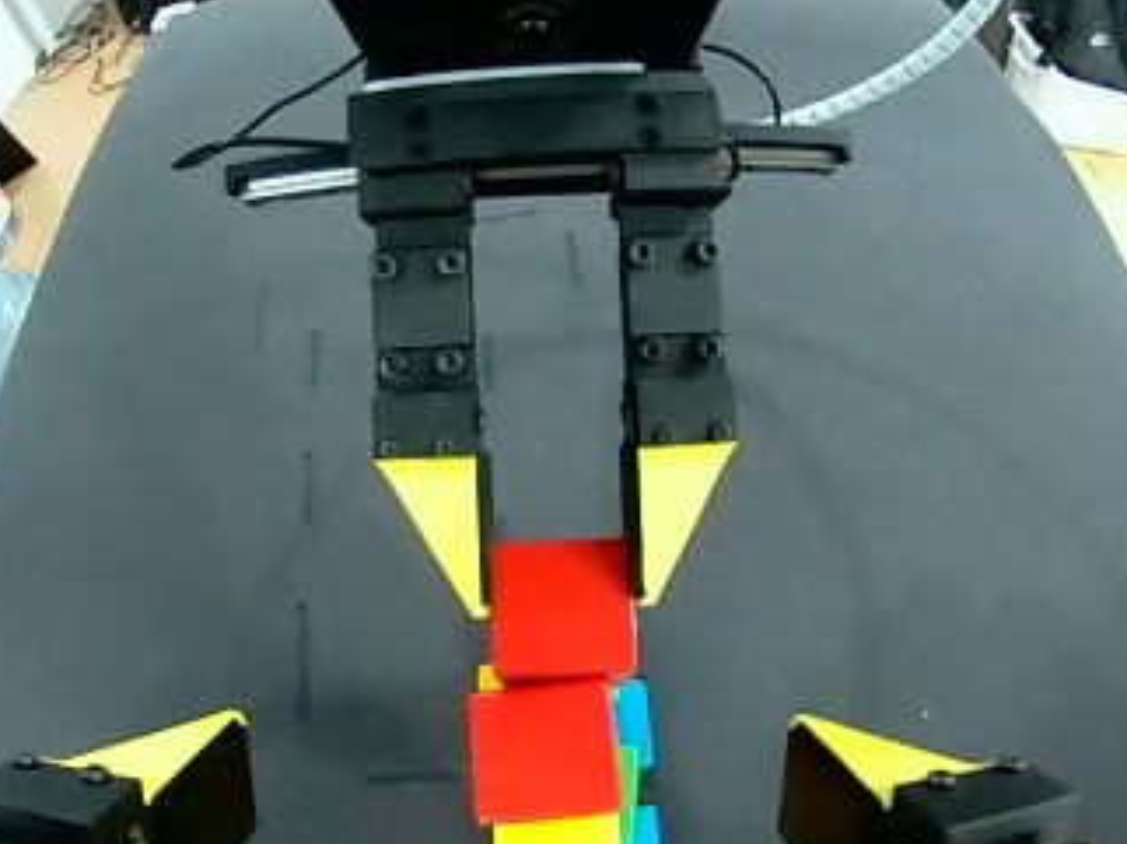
> will need to grip the slightly red cube @ 561,600, how wide is it
3.2 centimetres
> What's the distance to the slightly red cube @ 561,600 from the camera position?
16.2 centimetres
